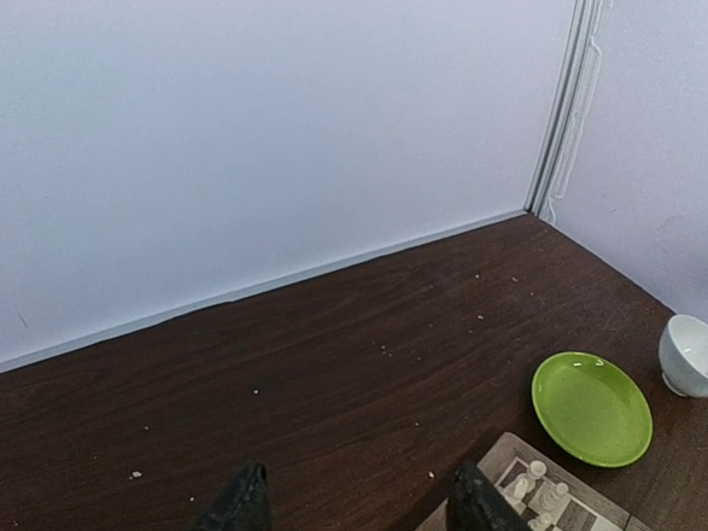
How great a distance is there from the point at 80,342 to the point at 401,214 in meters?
0.47

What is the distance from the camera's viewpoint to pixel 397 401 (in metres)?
0.37

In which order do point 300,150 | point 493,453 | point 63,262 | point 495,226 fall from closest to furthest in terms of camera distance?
point 493,453
point 63,262
point 300,150
point 495,226

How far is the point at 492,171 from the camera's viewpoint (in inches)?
26.15

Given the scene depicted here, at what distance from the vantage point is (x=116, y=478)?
10.70 inches

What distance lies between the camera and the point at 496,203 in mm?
720

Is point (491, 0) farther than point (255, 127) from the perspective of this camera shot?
Yes

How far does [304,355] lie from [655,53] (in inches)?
28.36

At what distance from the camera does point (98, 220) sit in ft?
1.18

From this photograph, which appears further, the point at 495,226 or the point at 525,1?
the point at 495,226

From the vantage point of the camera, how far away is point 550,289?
0.54m

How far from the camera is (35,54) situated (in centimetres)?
24.6

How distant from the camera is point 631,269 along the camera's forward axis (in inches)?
25.40

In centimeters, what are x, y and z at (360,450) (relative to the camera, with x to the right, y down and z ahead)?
(0.5, 16.0, 32.7)

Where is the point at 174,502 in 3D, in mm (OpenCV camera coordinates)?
(-144, 189, 266)

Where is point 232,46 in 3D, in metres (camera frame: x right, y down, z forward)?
(-0.119, -0.214, 0.347)

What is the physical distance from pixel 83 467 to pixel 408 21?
0.58 meters

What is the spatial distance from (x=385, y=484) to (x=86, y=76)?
1.444 ft

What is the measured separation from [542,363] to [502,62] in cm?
44.2

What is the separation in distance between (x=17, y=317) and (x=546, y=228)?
826 millimetres

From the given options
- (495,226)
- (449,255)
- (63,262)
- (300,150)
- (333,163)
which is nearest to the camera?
(63,262)

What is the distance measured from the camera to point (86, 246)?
363mm

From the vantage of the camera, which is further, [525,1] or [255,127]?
[525,1]
